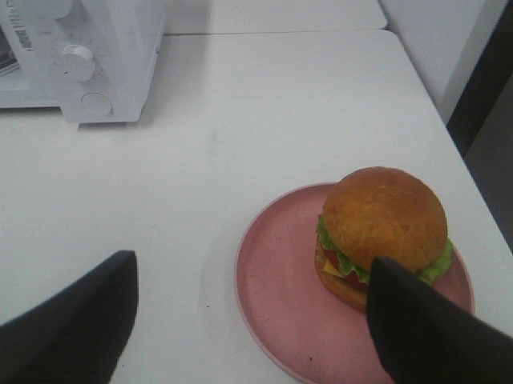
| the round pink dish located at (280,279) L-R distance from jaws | Right by 3cm |
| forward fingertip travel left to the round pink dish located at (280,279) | 21cm |
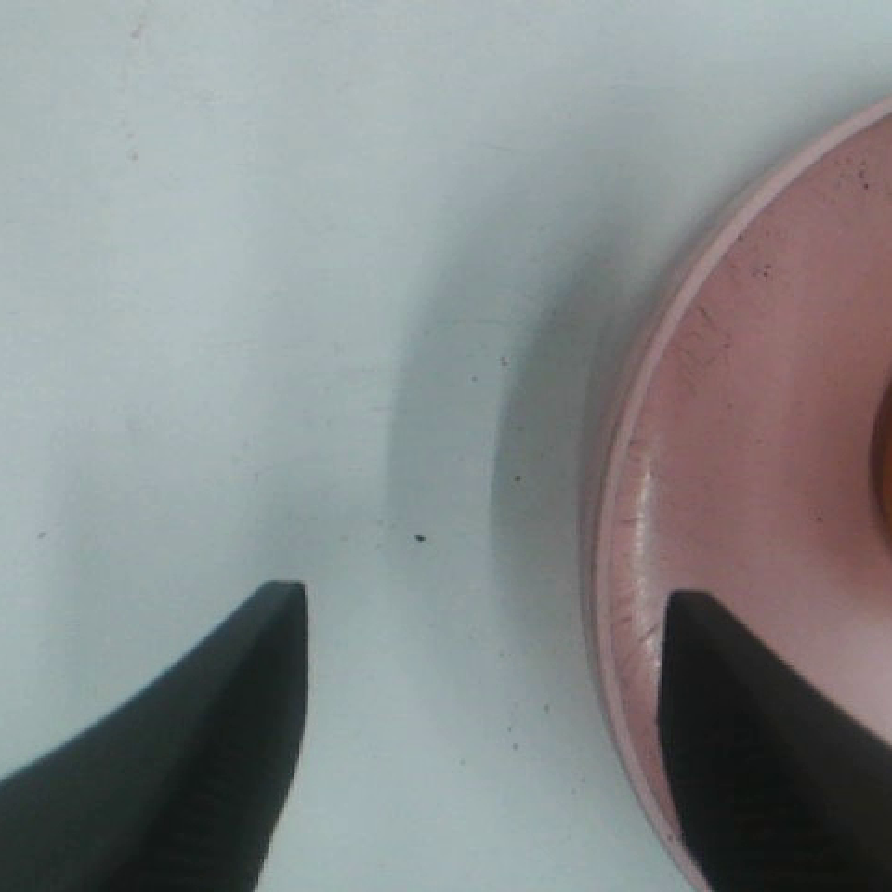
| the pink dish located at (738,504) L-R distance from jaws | Right by 5cm |
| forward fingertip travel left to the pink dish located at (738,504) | 8cm |
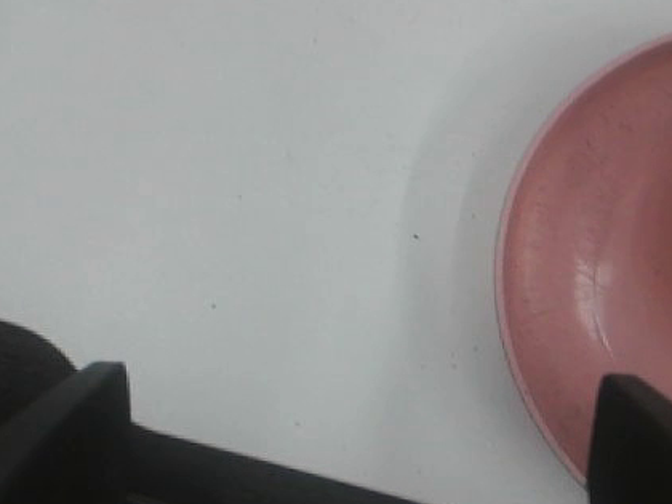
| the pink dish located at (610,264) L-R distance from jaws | Right by 9cm |
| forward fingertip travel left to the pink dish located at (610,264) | 17cm |
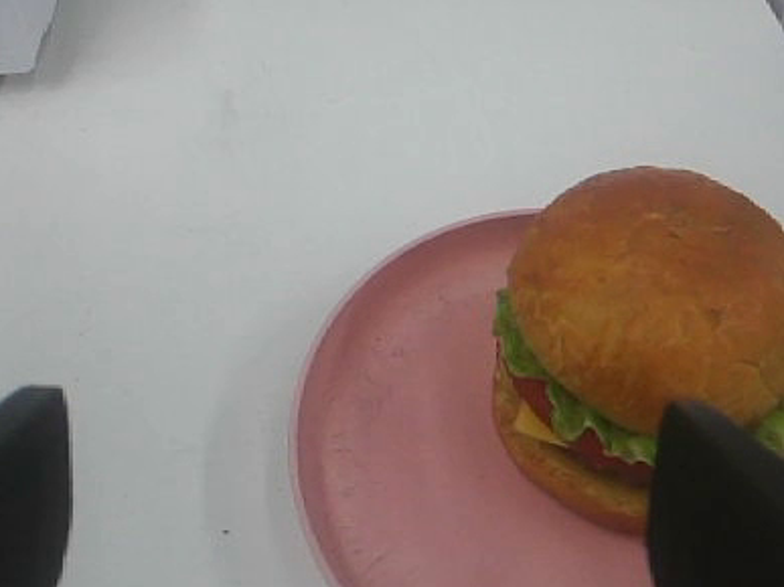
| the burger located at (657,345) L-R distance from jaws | Right by 9cm |
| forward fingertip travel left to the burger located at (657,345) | 17cm |
